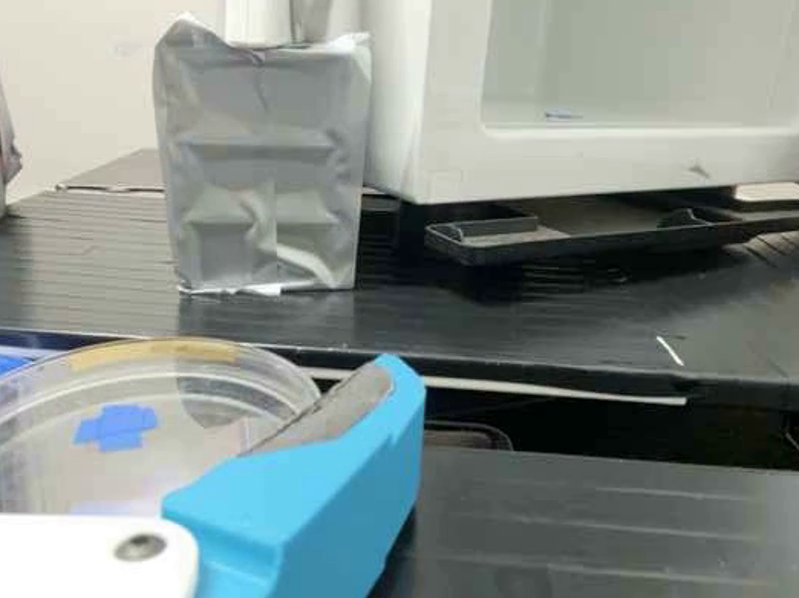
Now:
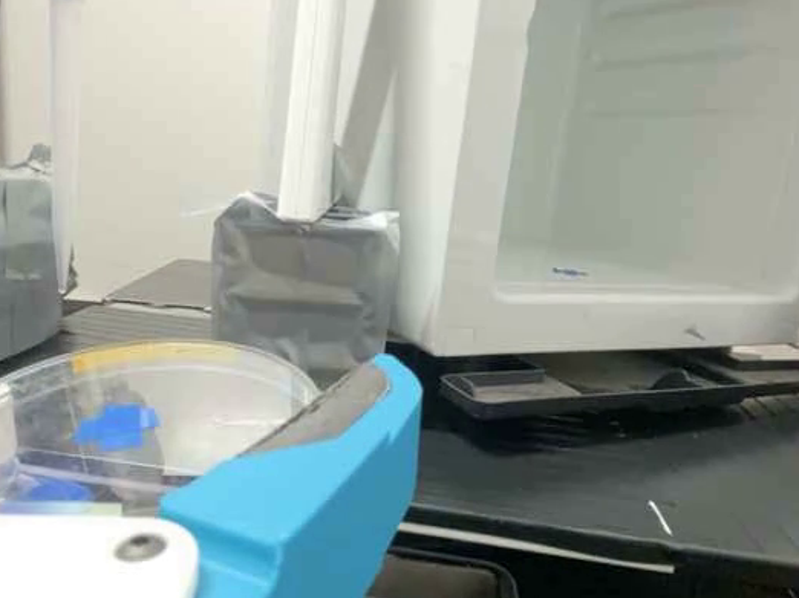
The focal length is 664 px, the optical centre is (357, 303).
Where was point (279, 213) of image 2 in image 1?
[227, 37]
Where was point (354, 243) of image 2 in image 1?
[318, 72]
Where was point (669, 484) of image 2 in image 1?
[676, 320]
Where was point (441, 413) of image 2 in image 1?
[426, 271]
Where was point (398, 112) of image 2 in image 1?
out of view
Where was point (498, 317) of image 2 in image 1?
[486, 157]
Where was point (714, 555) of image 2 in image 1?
[730, 383]
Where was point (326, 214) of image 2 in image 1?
[285, 44]
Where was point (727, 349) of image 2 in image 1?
[731, 189]
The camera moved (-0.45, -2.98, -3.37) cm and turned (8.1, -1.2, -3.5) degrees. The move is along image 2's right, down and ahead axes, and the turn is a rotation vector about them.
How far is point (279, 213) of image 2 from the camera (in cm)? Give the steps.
In image 1: (227, 37)
Lens distortion: small
With the camera's turn undone = (227, 37) rotated by (-8.1, 1.2, 3.5) degrees = (260, 135)
Disparity in y = 135 - 213 = -78 px
Pixels from centre = 135 - 303 = -168 px
Depth = (focal length · move down - pixels from centre · move ahead) / disparity = (664 · (-2.98) - (-168) · (-3.37)) / (-78) = (-1978.72 - 566.16) / (-78) = -2544.88 / (-78) = 32.6 cm
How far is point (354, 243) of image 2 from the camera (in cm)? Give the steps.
In image 1: (318, 72)
Lens distortion: small
With the camera's turn undone = (318, 72) rotated by (-8.1, 1.2, 3.5) degrees = (344, 172)
Disparity in y = 172 - 243 = -71 px
Pixels from centre = 172 - 303 = -131 px
Depth = (focal length · move down - pixels from centre · move ahead) / disparity = (664 · (-2.98) - (-131) · (-3.37)) / (-71) = (-1978.72 - 441.47) / (-71) = -2420.19 / (-71) = 34.1 cm
